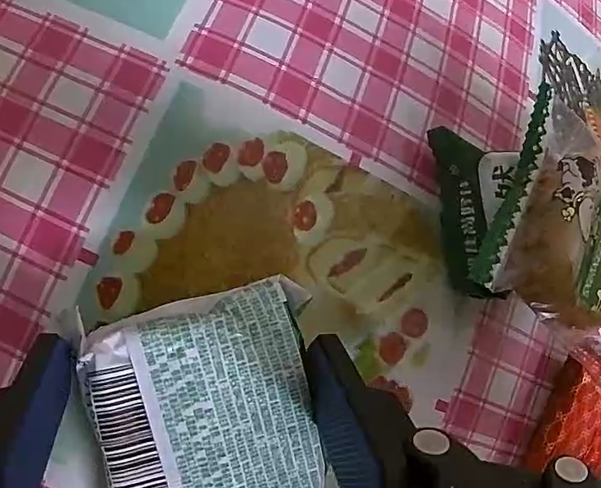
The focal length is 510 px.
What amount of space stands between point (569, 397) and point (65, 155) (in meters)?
0.190

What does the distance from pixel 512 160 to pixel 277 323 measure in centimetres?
9.0

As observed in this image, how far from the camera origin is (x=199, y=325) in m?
0.111

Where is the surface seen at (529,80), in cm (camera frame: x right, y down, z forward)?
(9.8, -6.4, 18.8)

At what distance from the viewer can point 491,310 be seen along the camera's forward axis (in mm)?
169

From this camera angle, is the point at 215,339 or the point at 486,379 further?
the point at 486,379

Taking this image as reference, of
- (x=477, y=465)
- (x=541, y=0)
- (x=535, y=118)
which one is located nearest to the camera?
(x=477, y=465)

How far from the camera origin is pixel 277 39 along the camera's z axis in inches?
5.95

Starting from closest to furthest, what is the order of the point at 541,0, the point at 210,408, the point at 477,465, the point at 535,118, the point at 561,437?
the point at 477,465 → the point at 210,408 → the point at 535,118 → the point at 561,437 → the point at 541,0

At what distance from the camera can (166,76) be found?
0.138 meters

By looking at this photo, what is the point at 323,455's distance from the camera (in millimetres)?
114

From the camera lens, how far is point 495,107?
0.179m

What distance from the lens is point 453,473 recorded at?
0.073m

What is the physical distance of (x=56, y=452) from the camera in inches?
4.57

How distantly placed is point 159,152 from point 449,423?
0.417 feet

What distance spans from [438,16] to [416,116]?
0.151 feet

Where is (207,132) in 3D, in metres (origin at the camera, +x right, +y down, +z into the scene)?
(-0.026, -0.032, 0.140)

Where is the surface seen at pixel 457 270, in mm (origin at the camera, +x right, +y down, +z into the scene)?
(52, 9, 160)

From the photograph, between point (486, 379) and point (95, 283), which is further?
point (486, 379)

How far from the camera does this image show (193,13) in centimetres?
14.3

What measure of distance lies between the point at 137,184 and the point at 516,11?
0.574 ft

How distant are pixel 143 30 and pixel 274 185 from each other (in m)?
0.062
